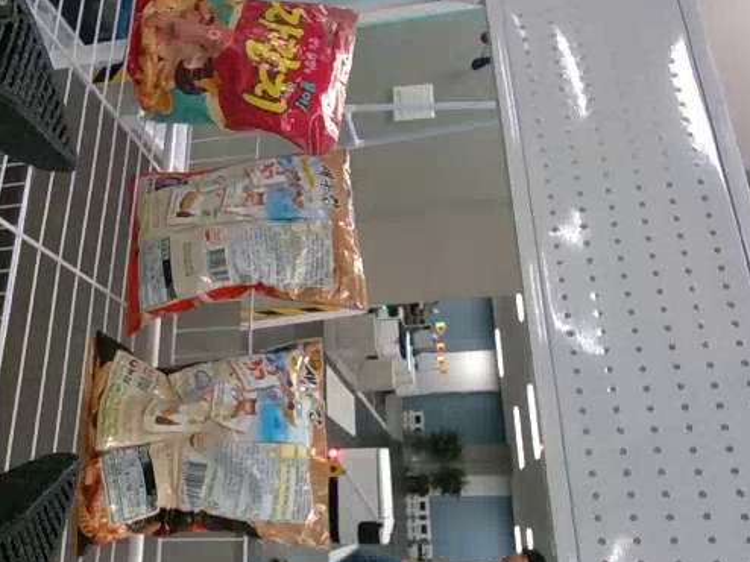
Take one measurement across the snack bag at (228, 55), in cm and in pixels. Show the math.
Physical size ≈ 21.0 cm
Edge pixels: (130, 35), (346, 80)
Apparent size = √((346 − 130)² + (80 − 35)²) = 221 px
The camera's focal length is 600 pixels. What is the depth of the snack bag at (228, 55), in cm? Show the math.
Distance from the camera = focal length × physical size ÷ apparent size = 600 × 21.0 ÷ 221 = 57.0 cm
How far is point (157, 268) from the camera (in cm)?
51.2
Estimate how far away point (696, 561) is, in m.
0.43
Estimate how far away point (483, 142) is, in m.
1.67
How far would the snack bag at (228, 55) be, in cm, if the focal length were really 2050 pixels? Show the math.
Distance from the camera = focal length × physical size ÷ apparent size = 2050 × 21.0 ÷ 221 = 194.8 cm
